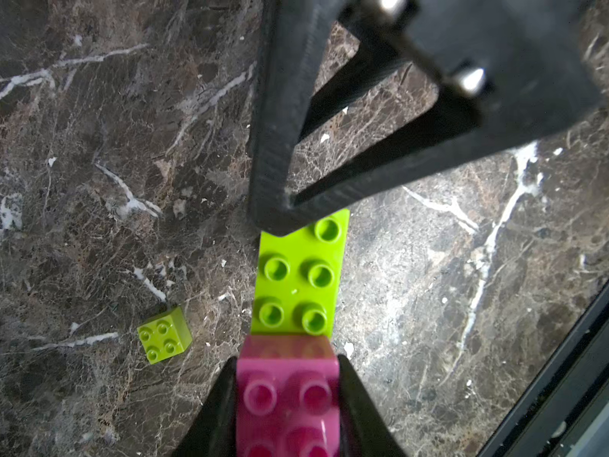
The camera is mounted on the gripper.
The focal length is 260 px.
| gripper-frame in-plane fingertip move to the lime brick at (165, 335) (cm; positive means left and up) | [9.5, -8.4] |
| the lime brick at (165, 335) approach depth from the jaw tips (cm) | 8.5 |
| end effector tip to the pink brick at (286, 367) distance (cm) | 1.8 |
